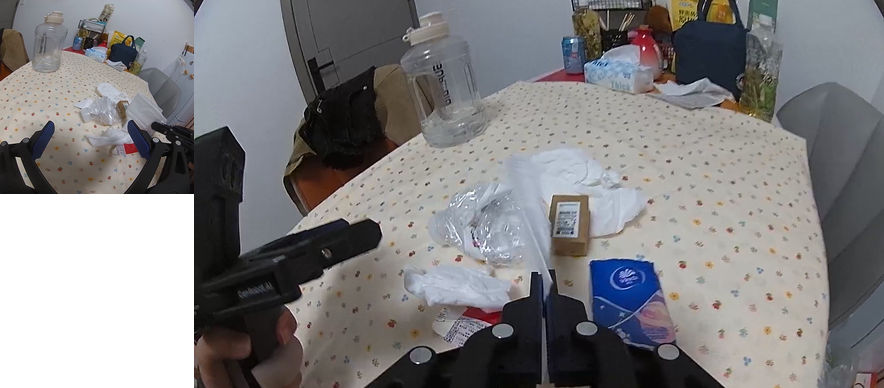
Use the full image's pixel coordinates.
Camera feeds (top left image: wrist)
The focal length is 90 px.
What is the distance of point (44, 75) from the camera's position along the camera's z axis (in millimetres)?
278

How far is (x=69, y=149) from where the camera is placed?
0.140m

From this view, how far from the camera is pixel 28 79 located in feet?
0.755

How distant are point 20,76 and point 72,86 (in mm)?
192

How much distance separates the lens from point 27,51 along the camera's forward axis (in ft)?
3.025

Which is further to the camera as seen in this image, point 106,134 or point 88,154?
point 106,134

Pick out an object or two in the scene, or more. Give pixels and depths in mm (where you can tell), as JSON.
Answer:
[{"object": "red wrapper", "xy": [128, 149], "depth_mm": 181}, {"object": "crumpled clear plastic bottle", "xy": [102, 112]}, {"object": "small brown box", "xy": [122, 106], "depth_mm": 249}, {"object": "table", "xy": [16, 104], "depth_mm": 152}, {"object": "flat white paper sheet", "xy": [144, 112], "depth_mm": 187}, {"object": "white wadded paper", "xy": [110, 91], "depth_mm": 310}]

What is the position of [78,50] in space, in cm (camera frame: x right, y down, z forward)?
(-14.0, -37.3, 65.3)

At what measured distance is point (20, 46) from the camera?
1.003 feet

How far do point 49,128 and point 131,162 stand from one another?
18.1 cm

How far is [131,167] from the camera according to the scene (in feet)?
0.476

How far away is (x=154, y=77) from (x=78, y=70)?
700 mm

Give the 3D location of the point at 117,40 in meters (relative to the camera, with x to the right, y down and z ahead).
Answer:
(0.200, -0.533, 0.732)

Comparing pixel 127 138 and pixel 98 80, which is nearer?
pixel 127 138

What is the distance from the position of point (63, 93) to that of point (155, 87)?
30.67 inches

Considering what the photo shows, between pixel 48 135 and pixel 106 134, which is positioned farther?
pixel 106 134

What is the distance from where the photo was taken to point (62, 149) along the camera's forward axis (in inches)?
5.30

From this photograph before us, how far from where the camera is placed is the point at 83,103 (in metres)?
0.240
